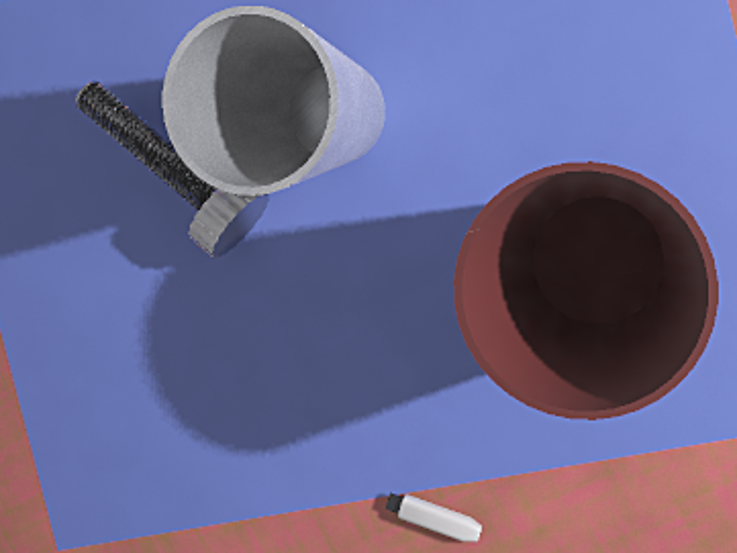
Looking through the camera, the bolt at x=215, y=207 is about 447 millimetres away.
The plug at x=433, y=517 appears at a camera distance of 467 millimetres.
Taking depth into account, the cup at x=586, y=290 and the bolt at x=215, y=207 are 167 millimetres apart.
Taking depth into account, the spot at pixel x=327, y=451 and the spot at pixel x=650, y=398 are 191 millimetres apart.
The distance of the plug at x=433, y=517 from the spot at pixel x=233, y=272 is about 148 millimetres.
